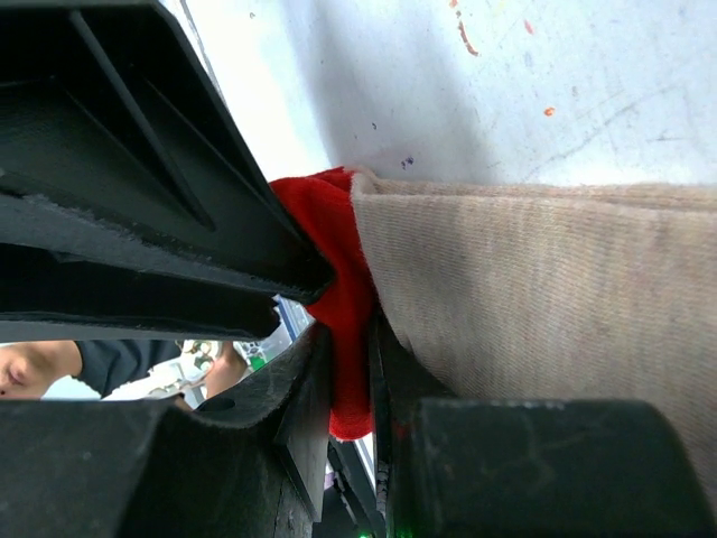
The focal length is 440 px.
Q1. Quick one: depth of the surface at 225,302?
A: 13 centimeters
B: 8 centimeters
A1. A

Q2. From the camera's viewpoint, is the surface at 678,360 closer in than the surface at 389,278?
A: Yes
B: No
A2. A

Q3. From where this photo was taken, how far away is the surface at 204,108?
A: 11 centimeters
B: 23 centimeters
A3. A

Q4. what is distance of the surface at 182,170 to the camera
A: 2 centimeters
B: 6 centimeters
C: 3 centimeters
D: 10 centimeters
A4. D

